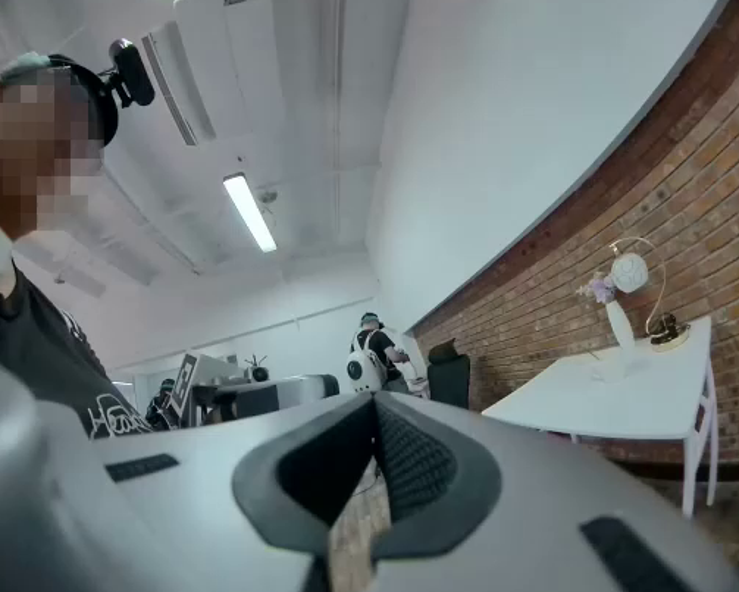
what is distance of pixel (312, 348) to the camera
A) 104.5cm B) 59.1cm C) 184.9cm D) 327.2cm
D
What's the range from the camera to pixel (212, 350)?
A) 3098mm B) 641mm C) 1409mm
A
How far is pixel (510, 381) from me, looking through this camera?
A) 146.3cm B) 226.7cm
A
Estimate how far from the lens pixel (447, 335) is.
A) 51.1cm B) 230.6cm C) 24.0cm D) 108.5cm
B
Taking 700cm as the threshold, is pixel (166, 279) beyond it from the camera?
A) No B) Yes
A
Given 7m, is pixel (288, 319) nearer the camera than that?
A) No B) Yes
B
